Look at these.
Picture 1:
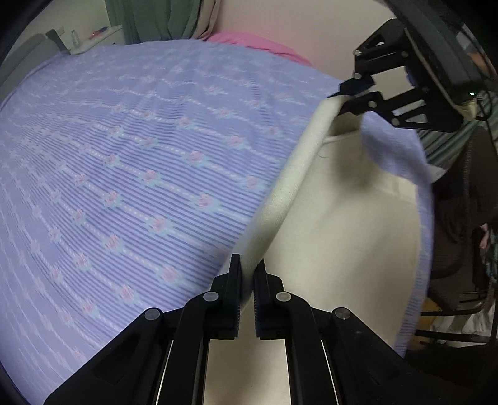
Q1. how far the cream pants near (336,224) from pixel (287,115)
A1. 191 millimeters

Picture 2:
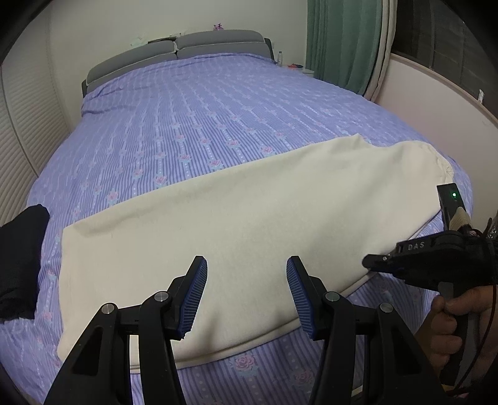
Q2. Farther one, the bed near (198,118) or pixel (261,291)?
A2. the bed near (198,118)

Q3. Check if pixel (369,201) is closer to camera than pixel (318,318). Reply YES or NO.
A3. NO

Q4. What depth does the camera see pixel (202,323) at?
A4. 163 millimeters

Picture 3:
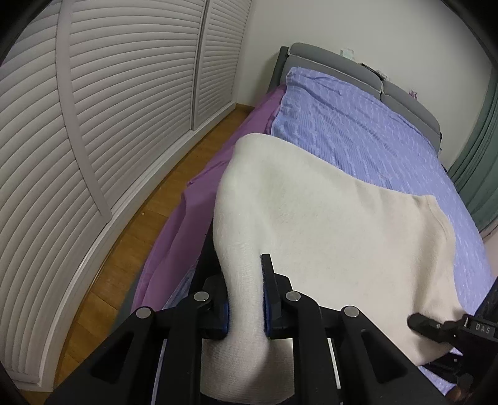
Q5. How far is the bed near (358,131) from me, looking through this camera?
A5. 651 millimeters

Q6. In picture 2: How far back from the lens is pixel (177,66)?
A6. 1028 millimeters

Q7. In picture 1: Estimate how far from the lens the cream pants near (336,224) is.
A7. 230 millimeters

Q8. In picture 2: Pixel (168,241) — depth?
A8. 219 millimeters

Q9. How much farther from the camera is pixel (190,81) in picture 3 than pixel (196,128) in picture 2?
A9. 497 millimeters

